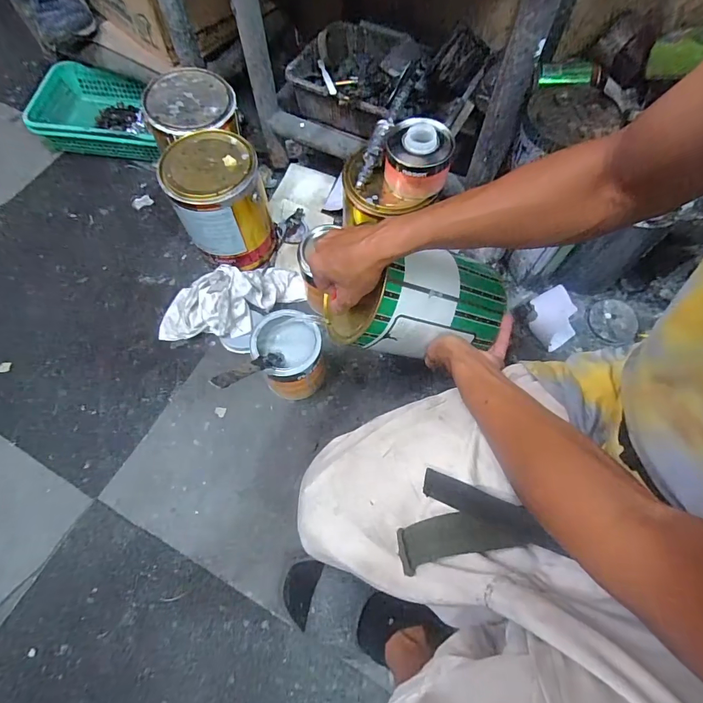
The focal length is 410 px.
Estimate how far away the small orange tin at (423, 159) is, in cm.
62.7
